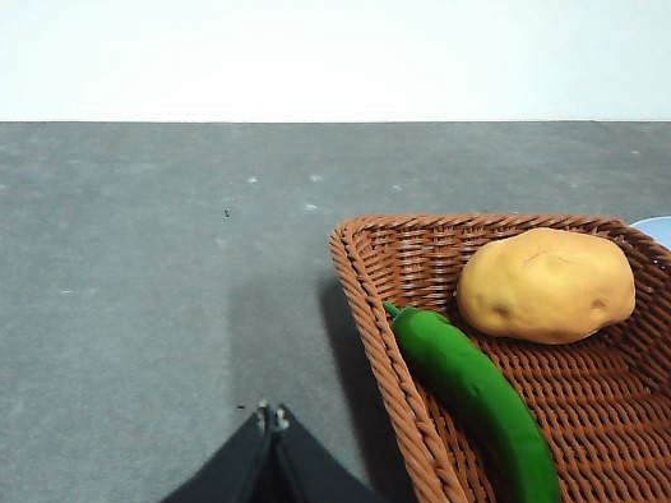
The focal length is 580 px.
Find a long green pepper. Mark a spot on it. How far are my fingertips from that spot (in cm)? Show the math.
Where the fingertips would meet: at (272, 424), depth ≈ 13.3 cm
Long green pepper: at (479, 402), depth ≈ 25.7 cm
Forward = object depth − fingertip depth = 25.7 − 13.3 = 12.4 cm
Right of the fingertips ≈ 9.2 cm
Down from the fingertips ≈ 1.5 cm
Distance = √(forward² + right² + down²) = √(12.4² + 9.2² + 1.5²) = 15.5 cm
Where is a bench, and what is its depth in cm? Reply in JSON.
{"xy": [84, 292], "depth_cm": 39.2}
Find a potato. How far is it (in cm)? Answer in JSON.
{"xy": [546, 285], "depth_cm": 30.0}
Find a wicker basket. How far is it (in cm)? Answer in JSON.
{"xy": [364, 275], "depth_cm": 29.6}
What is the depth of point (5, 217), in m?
0.49
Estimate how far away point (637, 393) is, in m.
0.30
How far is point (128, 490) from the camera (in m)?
0.26
